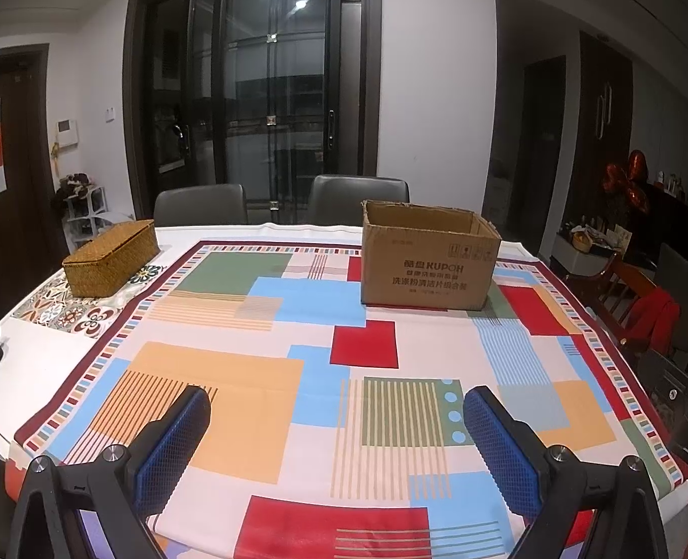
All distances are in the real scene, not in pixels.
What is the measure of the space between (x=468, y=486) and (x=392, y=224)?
1.612ft

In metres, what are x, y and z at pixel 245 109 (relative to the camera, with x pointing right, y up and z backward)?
(-0.547, 0.972, -1.502)

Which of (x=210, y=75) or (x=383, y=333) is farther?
(x=210, y=75)

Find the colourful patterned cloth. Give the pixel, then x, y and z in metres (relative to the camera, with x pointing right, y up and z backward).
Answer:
(320, 361), at (-0.032, -0.114, -0.419)

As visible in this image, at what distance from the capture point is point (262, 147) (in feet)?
5.28

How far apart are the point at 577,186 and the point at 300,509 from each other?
2.92m

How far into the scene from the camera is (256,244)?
0.79m

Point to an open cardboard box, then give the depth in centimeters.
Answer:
[429, 255], 49.2 centimeters

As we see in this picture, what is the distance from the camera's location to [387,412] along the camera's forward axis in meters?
0.35

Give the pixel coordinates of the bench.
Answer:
[54,346]

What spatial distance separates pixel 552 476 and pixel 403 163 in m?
1.59

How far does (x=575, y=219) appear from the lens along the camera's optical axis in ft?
7.05

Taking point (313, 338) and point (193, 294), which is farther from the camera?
point (193, 294)

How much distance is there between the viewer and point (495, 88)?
1.22 m

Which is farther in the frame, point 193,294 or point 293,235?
point 293,235

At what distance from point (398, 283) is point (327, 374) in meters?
0.21

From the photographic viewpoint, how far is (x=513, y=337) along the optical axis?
1.543ft

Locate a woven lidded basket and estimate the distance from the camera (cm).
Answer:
(109, 258), 53.8 cm

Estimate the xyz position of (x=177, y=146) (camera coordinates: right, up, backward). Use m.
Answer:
(-1.213, 1.005, -1.904)

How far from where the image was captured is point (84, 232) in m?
1.62

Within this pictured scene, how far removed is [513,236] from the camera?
10.559ft
